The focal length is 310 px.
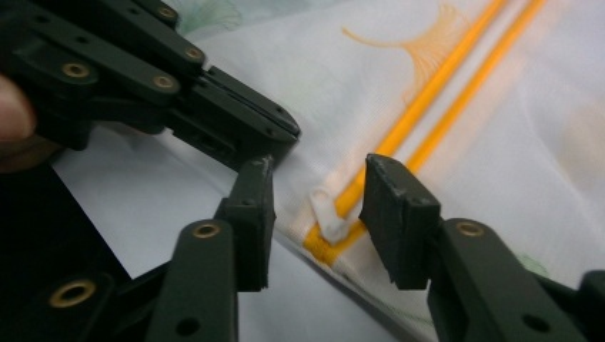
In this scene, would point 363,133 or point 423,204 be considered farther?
point 363,133

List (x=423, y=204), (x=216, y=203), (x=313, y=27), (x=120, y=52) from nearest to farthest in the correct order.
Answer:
1. (x=423, y=204)
2. (x=120, y=52)
3. (x=216, y=203)
4. (x=313, y=27)

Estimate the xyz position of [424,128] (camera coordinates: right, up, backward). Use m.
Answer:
(0.048, 0.016, -0.120)

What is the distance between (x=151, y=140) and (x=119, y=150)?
0.055 ft

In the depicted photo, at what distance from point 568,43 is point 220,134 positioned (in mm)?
144

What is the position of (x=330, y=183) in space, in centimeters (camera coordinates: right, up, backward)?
(1.1, -0.5, -11.7)

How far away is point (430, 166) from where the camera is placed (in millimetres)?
113

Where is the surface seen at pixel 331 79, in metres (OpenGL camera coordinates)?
(0.014, 0.042, -0.142)

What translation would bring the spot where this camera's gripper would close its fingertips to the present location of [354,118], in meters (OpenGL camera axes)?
(0.013, 0.028, -0.016)

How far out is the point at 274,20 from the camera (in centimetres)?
17.0

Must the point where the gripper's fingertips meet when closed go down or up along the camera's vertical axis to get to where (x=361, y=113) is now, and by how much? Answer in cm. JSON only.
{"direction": "up", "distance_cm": 3.0}

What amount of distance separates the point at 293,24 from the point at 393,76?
0.213ft

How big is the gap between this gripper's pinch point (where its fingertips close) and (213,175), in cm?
4.8

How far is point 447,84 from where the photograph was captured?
12.7 centimetres

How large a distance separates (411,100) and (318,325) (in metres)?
0.092

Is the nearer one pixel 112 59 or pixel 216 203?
pixel 112 59

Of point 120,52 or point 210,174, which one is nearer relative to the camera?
point 120,52

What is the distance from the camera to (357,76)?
139 millimetres

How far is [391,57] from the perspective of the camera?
0.140m

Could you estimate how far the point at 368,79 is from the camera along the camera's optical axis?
0.137 metres

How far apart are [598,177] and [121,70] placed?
0.148 metres

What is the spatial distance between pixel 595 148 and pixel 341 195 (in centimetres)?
8.7

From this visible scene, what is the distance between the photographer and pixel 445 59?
5.25 inches

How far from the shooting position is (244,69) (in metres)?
0.156

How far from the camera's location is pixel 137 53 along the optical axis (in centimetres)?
10.5

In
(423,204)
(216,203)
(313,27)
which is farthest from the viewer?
(313,27)

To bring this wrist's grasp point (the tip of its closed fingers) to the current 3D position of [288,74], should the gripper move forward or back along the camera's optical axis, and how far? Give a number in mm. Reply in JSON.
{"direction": "forward", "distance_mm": 36}
